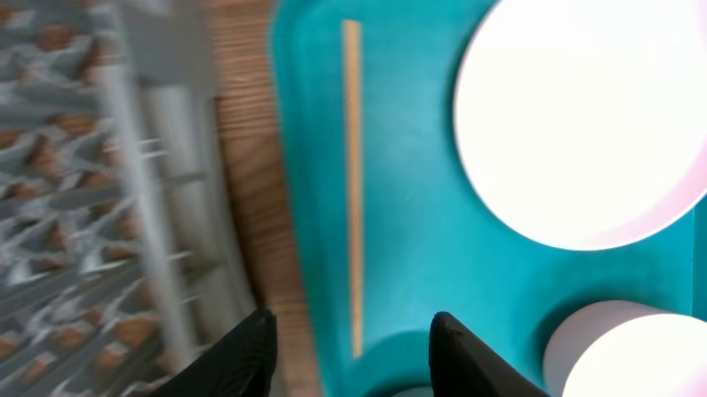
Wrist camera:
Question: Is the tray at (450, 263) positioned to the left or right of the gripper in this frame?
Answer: right

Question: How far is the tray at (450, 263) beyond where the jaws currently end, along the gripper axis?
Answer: 148 millimetres

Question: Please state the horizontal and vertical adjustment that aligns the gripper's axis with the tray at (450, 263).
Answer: right by 72 millimetres and down by 88 millimetres

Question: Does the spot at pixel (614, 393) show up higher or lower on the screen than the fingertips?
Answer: lower

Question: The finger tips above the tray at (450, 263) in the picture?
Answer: no

